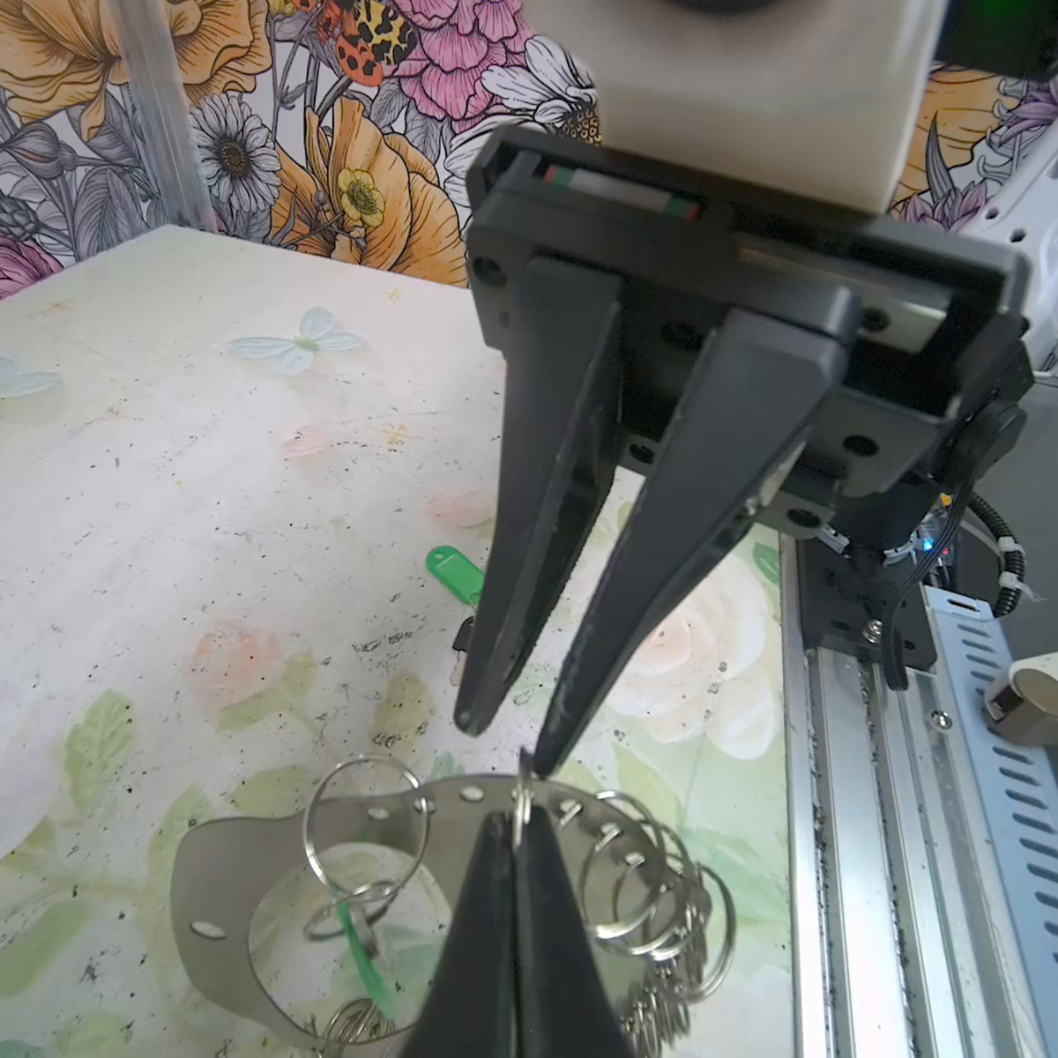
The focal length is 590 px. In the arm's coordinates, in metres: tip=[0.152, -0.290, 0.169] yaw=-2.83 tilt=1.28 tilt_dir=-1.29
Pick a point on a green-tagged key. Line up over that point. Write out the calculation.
Green-tagged key: at (459, 575)
Going straight down, the gripper lands at: (482, 1031)
Offset right in the image ≈ -0.023 m
Offset up in the image ≈ 0.204 m
Image right, in the arm's axes = (cos(yaw), sin(yaw)) = (cos(-2.83), sin(-2.83)) = (-0.952, -0.307)
Image up, in the arm's axes = (-sin(yaw), cos(yaw)) = (0.307, -0.952)
Move = offset right × image right + offset up × image up = -0.023 × (-0.952, -0.307) + 0.204 × (0.307, -0.952) = (0.085, -0.187) m
Target = tip + move = (0.152, -0.290) + (0.085, -0.187) = (0.237, -0.477) m
Length of the move = √(0.085² + (-0.187)²) = 0.205 m
Already lined up (within 0.02 m)? 0.205 ≥ 0.02, so no
